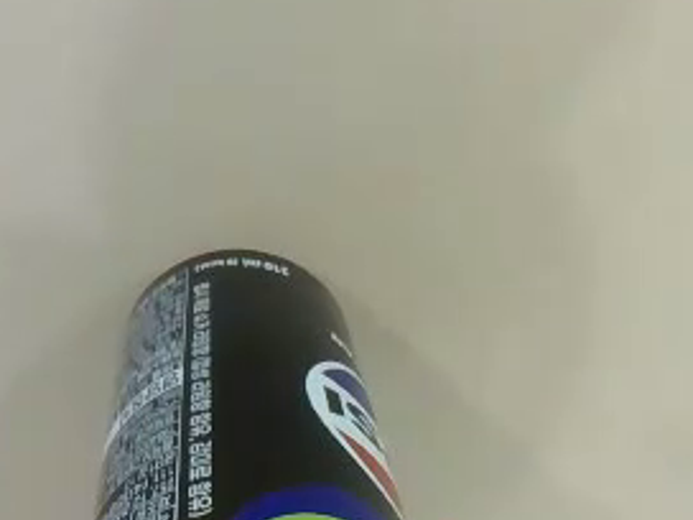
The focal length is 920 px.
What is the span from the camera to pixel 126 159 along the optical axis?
218 millimetres

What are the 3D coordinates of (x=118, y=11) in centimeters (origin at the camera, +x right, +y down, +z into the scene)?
(-5.2, -5.9, 20.7)

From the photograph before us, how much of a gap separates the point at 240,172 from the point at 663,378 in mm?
136

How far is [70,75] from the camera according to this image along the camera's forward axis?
0.209 meters

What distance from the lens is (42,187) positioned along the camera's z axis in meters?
0.218

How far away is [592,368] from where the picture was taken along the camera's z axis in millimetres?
254

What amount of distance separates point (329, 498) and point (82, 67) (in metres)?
0.128

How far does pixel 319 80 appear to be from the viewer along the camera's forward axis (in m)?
0.218

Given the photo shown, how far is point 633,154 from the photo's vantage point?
23.5cm

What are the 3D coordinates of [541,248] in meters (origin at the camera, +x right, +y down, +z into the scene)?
(0.052, -0.003, 0.240)

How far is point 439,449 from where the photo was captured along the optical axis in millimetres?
256

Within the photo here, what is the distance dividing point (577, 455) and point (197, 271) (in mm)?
129

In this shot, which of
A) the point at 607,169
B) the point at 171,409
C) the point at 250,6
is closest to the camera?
the point at 171,409

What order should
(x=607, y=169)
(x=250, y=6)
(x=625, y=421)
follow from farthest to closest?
1. (x=625, y=421)
2. (x=607, y=169)
3. (x=250, y=6)

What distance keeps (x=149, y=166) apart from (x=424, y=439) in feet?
0.351

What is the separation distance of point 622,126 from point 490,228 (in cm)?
4.4

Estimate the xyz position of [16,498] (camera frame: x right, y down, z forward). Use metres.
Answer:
(-0.094, 0.068, 0.245)

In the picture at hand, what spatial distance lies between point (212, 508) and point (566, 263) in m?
0.146

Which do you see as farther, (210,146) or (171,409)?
(210,146)

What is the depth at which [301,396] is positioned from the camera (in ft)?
0.503

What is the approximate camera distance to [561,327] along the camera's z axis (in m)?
0.249

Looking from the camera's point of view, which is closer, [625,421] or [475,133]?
[475,133]
